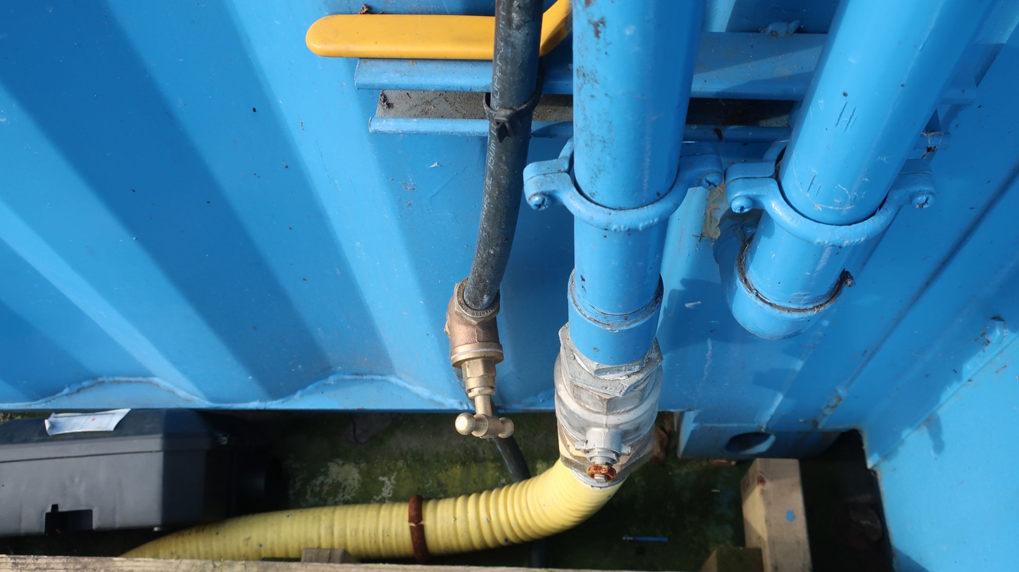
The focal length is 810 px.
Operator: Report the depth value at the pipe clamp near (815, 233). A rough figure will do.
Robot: 55 cm
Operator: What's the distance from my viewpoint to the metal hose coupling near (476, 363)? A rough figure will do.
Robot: 80 cm
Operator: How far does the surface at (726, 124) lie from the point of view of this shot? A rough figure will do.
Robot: 61 cm
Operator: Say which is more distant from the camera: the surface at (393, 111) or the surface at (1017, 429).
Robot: The surface at (1017, 429)
